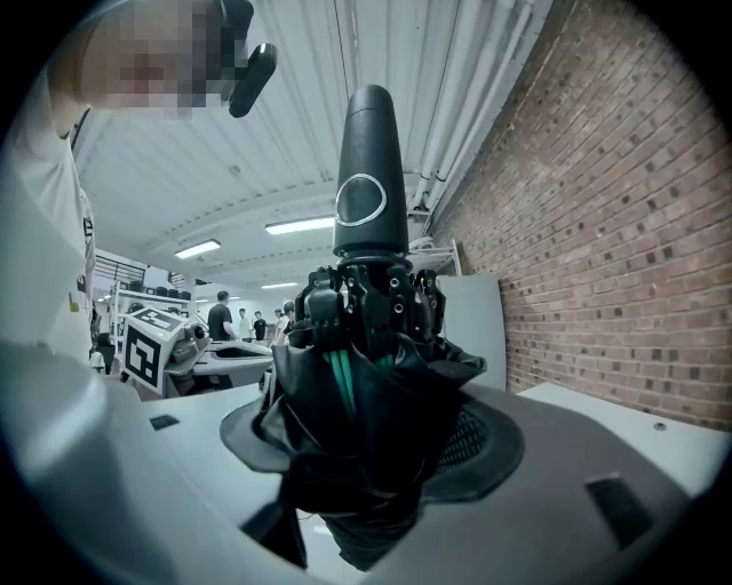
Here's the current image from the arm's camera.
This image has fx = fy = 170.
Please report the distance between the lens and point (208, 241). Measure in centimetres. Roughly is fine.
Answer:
209 cm
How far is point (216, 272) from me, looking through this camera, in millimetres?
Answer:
3763 mm
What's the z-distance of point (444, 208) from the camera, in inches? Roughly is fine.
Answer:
79 in
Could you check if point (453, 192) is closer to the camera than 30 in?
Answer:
no
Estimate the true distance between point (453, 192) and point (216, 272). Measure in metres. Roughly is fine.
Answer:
5.47 m
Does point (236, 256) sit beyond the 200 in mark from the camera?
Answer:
no
